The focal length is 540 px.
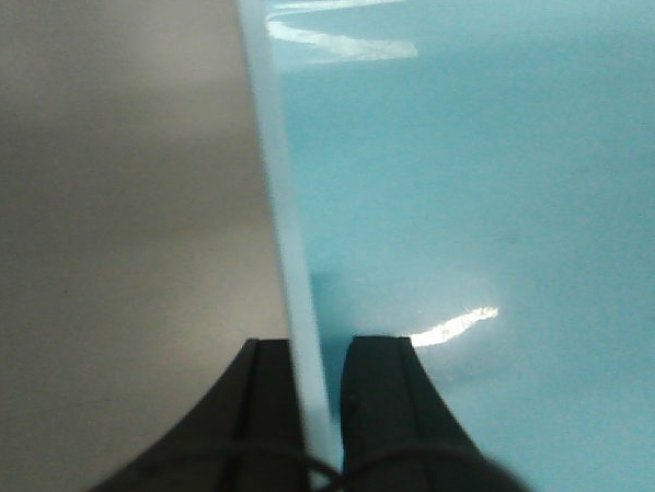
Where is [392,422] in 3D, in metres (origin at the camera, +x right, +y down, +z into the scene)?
(0.009, 0.025, 0.079)

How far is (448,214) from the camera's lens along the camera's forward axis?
6.90 inches

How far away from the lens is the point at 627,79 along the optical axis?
0.652ft

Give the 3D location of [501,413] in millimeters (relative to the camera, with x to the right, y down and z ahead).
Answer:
(52, 50, 168)

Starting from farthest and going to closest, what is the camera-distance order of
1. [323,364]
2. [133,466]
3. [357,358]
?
[323,364], [357,358], [133,466]

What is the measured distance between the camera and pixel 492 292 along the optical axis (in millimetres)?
174

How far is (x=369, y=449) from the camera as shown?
73 mm

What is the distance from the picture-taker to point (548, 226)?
0.605ft

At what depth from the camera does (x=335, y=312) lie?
16.8cm

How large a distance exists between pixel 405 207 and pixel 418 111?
1.28 inches

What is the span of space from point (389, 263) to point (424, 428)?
0.309 feet

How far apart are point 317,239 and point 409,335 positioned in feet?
0.13

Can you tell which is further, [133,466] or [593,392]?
[593,392]

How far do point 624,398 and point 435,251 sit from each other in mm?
76

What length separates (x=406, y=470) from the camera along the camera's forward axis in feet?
0.23

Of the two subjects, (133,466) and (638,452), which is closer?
(133,466)

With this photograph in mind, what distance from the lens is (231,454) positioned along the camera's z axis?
0.07m

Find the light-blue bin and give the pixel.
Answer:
(485, 198)
